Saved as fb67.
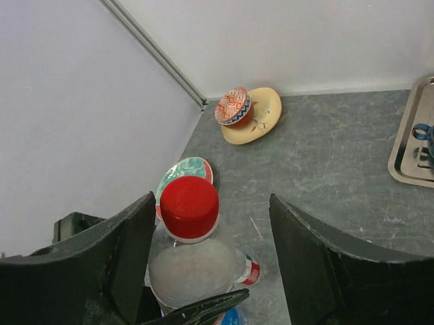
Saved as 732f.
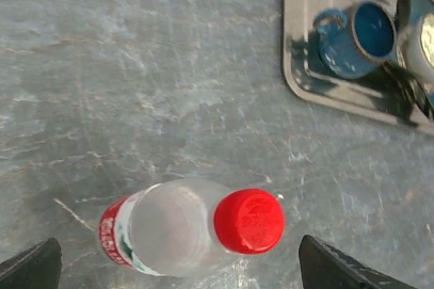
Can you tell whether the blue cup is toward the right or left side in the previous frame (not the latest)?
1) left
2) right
2
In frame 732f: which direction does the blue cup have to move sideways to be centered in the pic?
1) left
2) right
1
